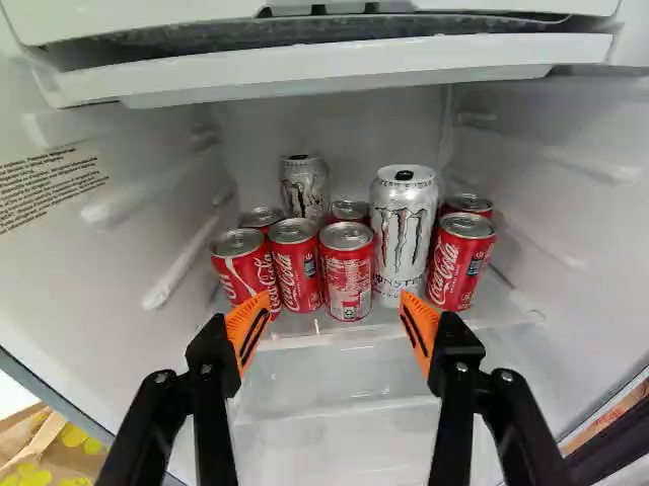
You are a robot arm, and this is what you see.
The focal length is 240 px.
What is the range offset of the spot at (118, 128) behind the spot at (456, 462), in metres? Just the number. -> 0.109
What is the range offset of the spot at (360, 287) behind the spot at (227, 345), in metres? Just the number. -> 0.125
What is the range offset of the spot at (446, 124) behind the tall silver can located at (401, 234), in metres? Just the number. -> 0.190
